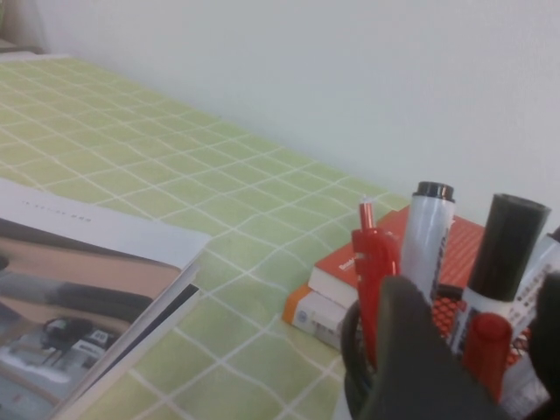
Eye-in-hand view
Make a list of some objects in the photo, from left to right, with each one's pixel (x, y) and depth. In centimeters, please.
- magazine: [81, 285], 28.5 cm
- orange and white book: [314, 314], 31.6 cm
- red book: [334, 276], 32.5 cm
- black mesh pen holder: [360, 378], 16.9 cm
- red pen: [377, 253], 17.5 cm
- white marker: [432, 206], 18.8 cm
- red pen: [486, 353], 11.6 cm
- white marker: [514, 226], 15.8 cm
- white marker: [544, 260], 18.8 cm

